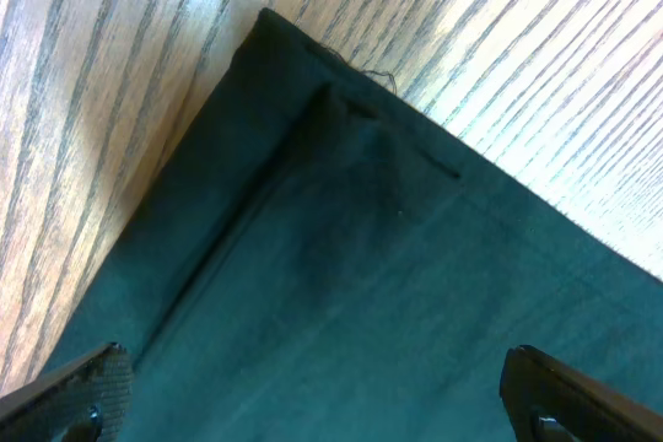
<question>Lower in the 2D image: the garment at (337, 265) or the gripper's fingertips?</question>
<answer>the gripper's fingertips</answer>
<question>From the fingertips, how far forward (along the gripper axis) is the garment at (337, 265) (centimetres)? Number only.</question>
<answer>7.3</answer>
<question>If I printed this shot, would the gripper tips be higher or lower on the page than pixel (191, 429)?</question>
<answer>higher</answer>
